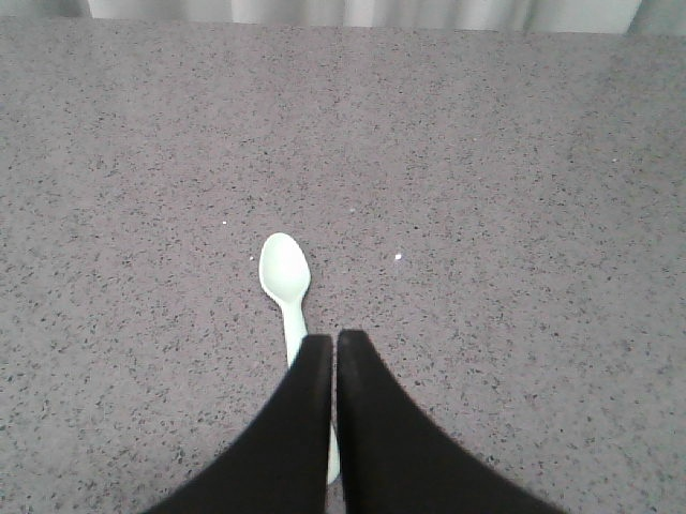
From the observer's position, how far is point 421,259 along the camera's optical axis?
384mm

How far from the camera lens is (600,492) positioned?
0.288 m

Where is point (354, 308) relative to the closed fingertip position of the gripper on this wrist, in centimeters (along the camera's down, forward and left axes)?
(1.9, 23.4, -1.5)

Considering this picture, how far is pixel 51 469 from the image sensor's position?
0.932ft

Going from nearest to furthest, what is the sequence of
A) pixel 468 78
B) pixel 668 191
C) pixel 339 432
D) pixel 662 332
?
pixel 339 432, pixel 662 332, pixel 668 191, pixel 468 78

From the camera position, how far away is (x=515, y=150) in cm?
46.6

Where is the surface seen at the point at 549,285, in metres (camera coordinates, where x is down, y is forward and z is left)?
(0.035, 0.373, -0.152)

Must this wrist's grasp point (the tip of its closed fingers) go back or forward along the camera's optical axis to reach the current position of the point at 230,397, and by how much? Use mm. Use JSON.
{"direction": "forward", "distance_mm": 191}

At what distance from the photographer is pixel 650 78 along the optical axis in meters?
0.545

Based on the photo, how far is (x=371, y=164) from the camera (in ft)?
1.467

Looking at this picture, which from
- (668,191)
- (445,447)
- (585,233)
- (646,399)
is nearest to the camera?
(445,447)

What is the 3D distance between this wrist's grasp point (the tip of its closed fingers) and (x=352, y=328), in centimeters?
22.7

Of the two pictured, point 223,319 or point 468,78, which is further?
point 468,78

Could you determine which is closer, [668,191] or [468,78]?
[668,191]

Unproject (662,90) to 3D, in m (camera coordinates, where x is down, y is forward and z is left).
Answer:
(-0.144, 0.532, -0.329)

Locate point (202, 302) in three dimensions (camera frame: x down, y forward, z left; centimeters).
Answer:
(4.4, 35.3, 8.5)

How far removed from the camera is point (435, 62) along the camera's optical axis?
0.550 meters

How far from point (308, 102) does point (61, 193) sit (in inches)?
8.84

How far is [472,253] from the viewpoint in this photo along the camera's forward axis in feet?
1.276

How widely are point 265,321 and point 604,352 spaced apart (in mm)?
217

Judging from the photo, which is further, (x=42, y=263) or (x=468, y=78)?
(x=468, y=78)

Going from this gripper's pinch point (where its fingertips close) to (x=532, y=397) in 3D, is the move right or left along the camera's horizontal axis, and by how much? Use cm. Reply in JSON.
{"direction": "right", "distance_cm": 12.0}

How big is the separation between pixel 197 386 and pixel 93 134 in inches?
10.10

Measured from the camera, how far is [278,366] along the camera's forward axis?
325 mm

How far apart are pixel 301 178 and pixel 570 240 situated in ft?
0.695

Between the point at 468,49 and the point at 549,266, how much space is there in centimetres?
28.6

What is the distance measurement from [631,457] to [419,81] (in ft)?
1.203
